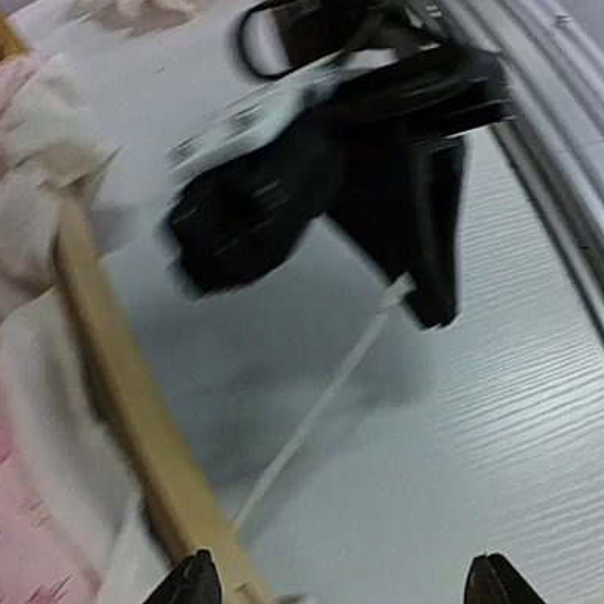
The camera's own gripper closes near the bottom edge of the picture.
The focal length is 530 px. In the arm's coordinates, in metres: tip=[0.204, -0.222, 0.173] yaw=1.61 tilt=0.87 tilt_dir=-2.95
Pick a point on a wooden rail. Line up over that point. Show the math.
Wooden rail: pixel (123, 384)
Going straight down, the gripper lands at: (408, 552)
Offset right in the picture ≈ -0.107 m
Offset up in the picture ≈ 0.066 m
Picture right, in the arm's axes = (cos(yaw), sin(yaw)) = (cos(1.61), sin(1.61)) = (-0.039, 0.999)
Picture up, in the arm's axes = (-sin(yaw), cos(yaw)) = (-0.999, -0.039)
Move = offset right × picture right + offset up × picture up = -0.107 × (-0.039, 0.999) + 0.066 × (-0.999, -0.039) = (-0.062, -0.109) m
New position = tip + move = (0.204, -0.222) + (-0.062, -0.109) = (0.142, -0.331) m
Length of the move = √((-0.062)² + (-0.109)²) = 0.125 m
Lined up before moving (within 0.02 m)? 0.125 ≥ 0.02, so no
